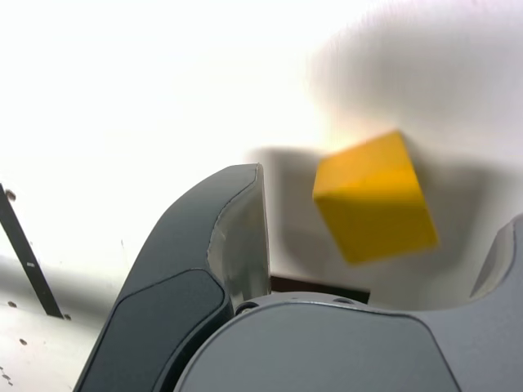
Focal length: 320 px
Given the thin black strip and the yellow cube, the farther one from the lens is the thin black strip.
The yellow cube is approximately 4.0 cm in width.
